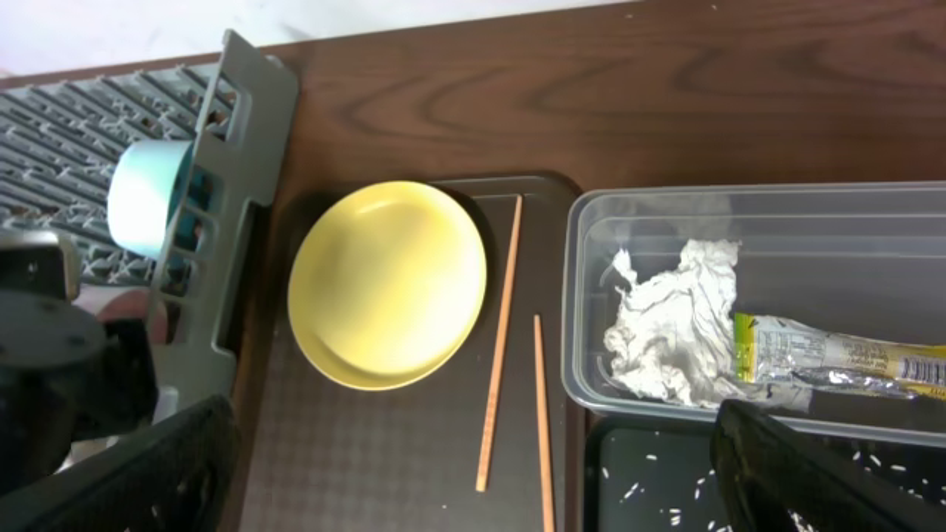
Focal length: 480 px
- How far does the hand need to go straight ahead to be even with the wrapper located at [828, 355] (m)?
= 0.179
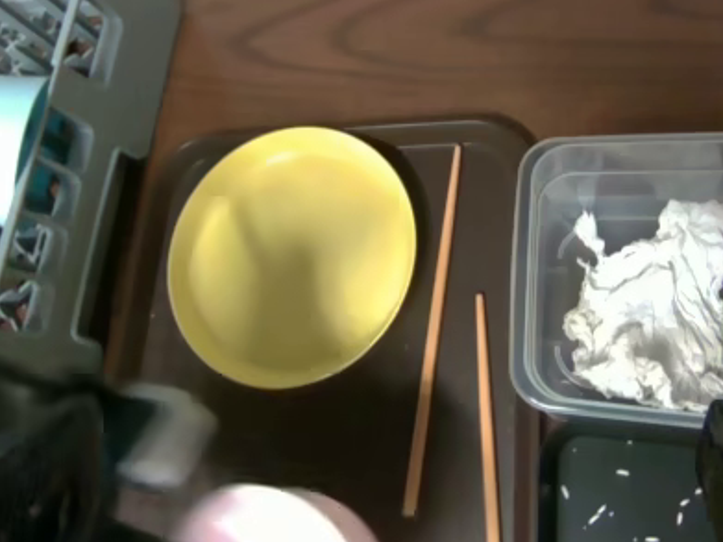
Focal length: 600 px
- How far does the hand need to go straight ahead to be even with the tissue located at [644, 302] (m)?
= 0.220
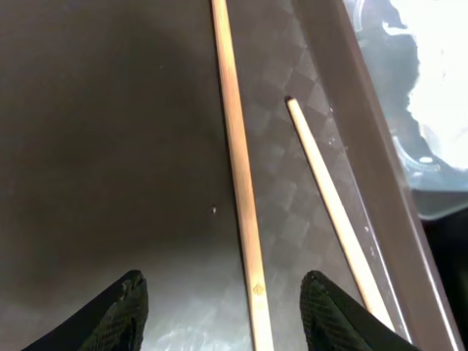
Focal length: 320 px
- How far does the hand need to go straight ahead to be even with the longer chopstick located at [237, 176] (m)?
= 0.052
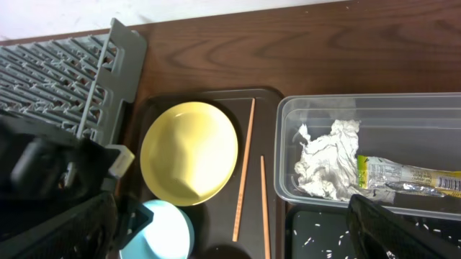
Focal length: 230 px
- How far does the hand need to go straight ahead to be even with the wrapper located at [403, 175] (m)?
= 0.182
